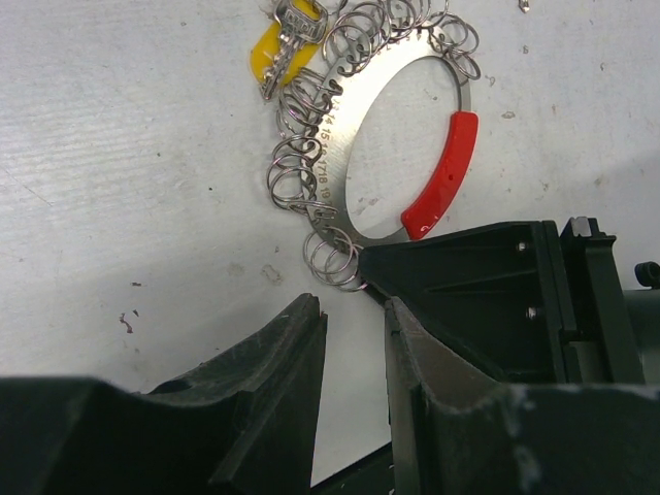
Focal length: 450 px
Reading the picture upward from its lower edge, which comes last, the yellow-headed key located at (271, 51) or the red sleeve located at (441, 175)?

The yellow-headed key

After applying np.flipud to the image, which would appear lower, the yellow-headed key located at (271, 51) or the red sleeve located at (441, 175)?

The yellow-headed key

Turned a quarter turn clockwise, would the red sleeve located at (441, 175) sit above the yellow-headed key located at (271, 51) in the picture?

No

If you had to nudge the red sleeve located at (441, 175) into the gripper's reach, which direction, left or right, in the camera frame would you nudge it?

Left

